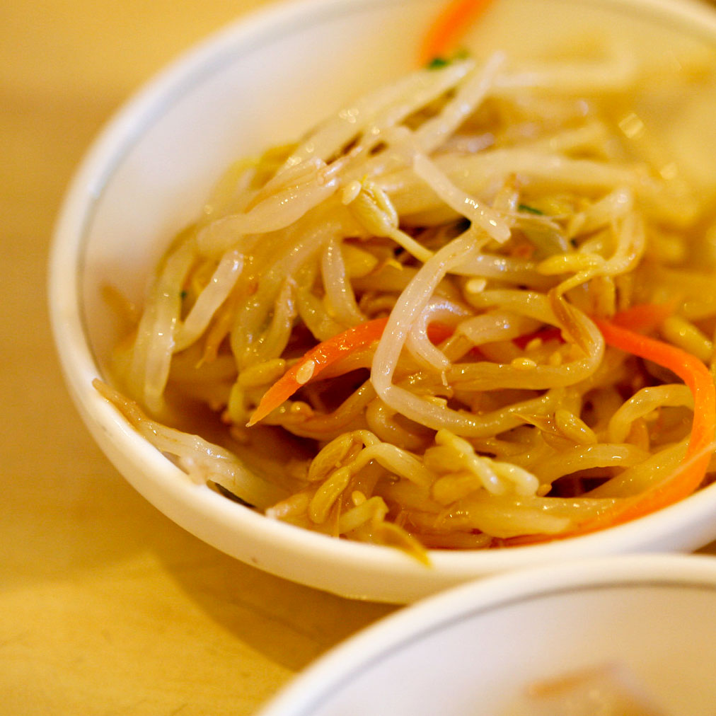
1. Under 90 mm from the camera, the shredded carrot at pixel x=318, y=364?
no
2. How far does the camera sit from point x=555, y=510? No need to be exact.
~137 mm
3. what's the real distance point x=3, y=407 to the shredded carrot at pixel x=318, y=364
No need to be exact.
~63 mm
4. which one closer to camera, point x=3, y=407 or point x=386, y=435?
point x=386, y=435
